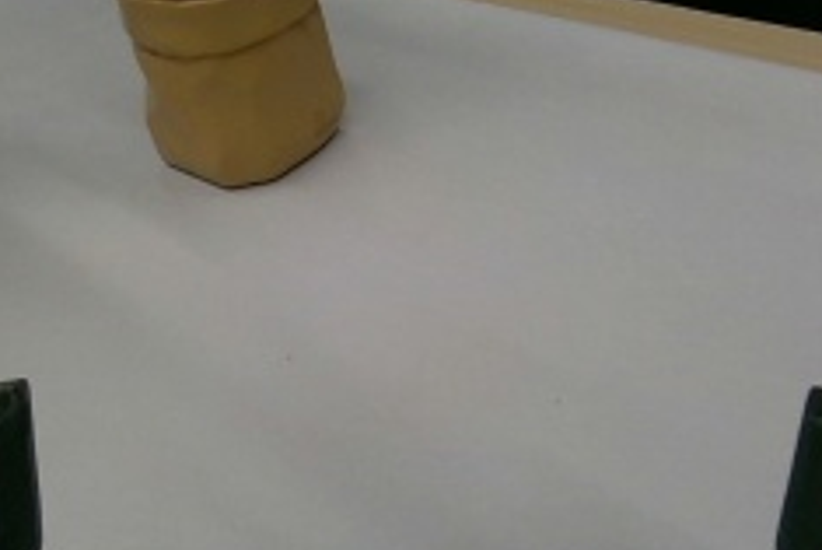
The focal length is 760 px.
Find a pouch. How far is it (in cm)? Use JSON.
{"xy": [232, 75], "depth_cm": 28.4}
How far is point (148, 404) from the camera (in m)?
0.236
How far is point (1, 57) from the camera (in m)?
0.446
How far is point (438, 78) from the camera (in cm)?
36.6
